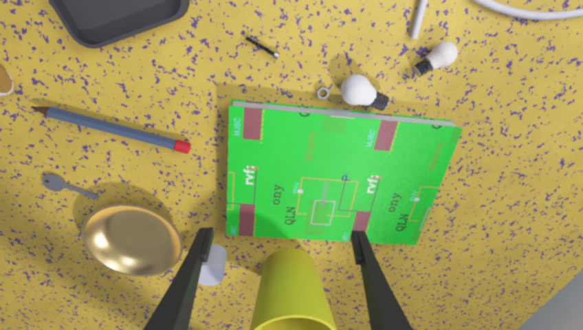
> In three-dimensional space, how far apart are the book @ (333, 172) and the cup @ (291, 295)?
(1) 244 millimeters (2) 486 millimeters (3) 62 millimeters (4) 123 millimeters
4
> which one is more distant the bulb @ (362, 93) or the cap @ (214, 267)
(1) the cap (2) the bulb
1
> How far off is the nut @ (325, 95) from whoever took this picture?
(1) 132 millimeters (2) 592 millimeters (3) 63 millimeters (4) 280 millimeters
4
